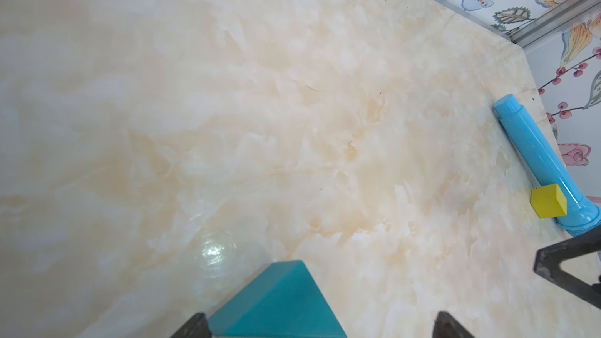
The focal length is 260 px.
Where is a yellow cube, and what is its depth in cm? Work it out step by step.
Position in the image: (547, 200)
Edge pixels: (545, 186), (551, 217)
Size in the image = sqrt((551 - 545)^2 + (217 - 186)^2) = 32 px
Real size: about 4.1 cm
Distance from the camera = focal length * real size / size in the image = 260 * 4.1 / 32 = 33.3 cm
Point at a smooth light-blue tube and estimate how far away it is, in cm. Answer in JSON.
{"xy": [537, 156], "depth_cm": 35.3}
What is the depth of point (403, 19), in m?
0.284
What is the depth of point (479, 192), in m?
0.283
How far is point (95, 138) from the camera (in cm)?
10.8
